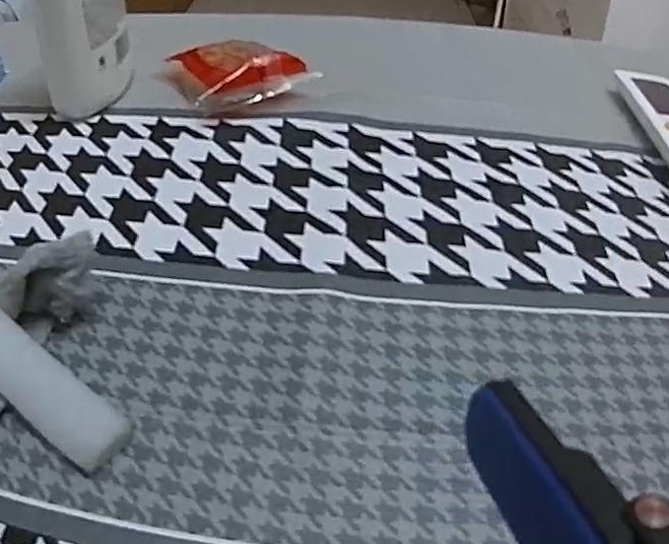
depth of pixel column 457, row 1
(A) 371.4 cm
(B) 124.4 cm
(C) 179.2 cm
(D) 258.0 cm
(D)
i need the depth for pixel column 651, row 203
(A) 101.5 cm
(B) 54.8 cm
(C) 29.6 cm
(C)
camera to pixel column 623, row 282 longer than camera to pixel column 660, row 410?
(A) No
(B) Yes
(B)
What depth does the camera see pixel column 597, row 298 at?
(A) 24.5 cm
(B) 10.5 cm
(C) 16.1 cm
(A)
